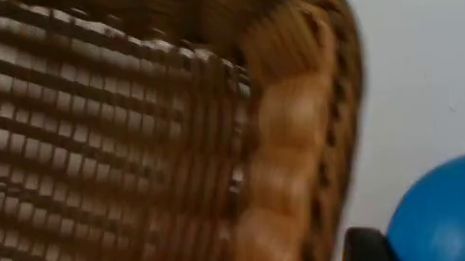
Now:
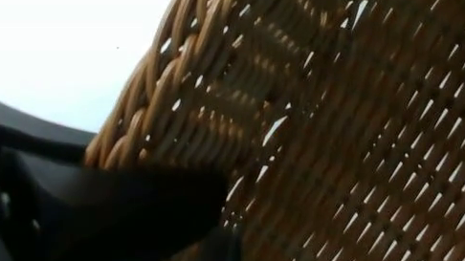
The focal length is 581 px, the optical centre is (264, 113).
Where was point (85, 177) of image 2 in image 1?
out of view
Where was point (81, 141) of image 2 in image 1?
out of view
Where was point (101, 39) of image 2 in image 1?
out of view
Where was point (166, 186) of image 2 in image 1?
out of view
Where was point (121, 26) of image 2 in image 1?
out of view
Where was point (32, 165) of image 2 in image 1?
out of view
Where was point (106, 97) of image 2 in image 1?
out of view
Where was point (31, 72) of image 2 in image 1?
out of view
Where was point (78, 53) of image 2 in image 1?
out of view
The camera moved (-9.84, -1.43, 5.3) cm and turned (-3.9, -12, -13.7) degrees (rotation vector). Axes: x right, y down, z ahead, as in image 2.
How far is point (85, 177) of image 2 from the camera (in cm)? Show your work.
In image 1: out of view, so can't triangulate
Depth ≈ 14.3 cm
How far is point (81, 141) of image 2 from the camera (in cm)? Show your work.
In image 1: out of view, so can't triangulate
Depth ≈ 16.7 cm
